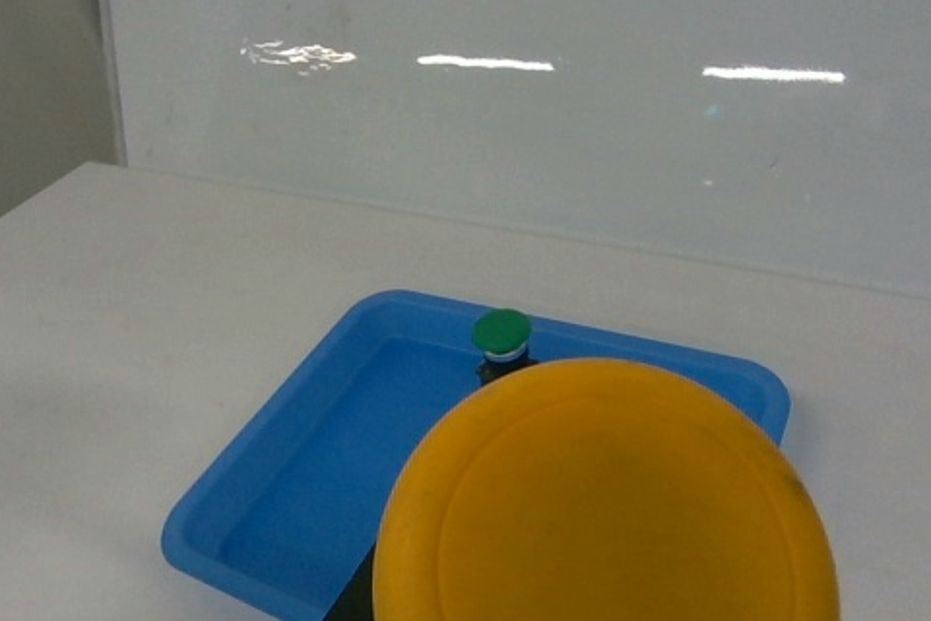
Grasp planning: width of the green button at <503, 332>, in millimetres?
About 35 mm.
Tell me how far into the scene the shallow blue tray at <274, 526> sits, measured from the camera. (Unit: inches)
Maybe 19 in.
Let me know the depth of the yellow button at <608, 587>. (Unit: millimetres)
Its depth is about 62 mm.
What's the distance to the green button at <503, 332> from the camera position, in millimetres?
It's roughly 481 mm from the lens.
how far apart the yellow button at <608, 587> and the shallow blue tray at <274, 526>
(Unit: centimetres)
I'd say 47 cm.
